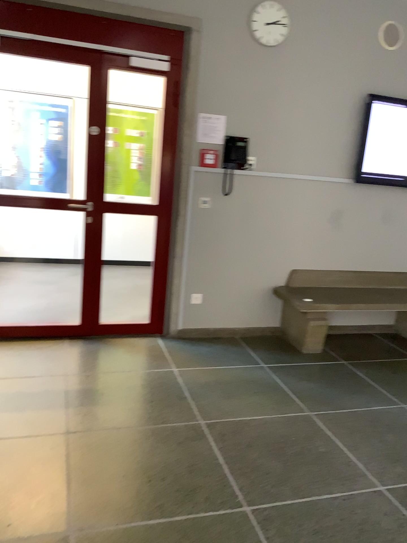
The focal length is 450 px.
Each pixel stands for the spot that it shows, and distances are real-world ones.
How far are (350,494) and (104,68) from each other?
307 cm

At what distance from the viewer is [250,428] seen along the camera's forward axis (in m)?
2.53

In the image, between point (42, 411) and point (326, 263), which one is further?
point (326, 263)

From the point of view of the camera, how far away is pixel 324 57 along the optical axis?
367 centimetres

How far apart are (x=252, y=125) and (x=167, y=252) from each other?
123 cm

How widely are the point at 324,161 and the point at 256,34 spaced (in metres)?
1.16

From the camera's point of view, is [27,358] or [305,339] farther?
[305,339]

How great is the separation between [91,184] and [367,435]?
252 centimetres

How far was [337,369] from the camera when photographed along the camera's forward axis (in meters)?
3.43

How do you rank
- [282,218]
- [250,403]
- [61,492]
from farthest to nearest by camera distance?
[282,218] → [250,403] → [61,492]

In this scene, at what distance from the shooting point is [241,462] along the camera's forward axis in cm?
223

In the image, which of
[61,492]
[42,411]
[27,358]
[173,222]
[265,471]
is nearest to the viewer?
[61,492]

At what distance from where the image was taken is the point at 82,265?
3.49 meters

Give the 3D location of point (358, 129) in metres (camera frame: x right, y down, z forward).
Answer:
(1.33, -1.17, 3.87)

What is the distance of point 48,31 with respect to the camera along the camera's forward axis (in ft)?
10.2

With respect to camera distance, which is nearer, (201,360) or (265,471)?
(265,471)

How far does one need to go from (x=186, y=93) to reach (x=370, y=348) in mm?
2609

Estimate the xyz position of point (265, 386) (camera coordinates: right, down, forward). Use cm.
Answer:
(42, 82, 306)

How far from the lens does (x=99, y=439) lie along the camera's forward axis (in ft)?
7.60

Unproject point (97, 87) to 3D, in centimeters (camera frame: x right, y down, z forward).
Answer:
(-76, -130, 328)

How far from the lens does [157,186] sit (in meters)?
3.56

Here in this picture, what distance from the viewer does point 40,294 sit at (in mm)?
3592

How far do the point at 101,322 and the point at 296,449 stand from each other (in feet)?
6.38
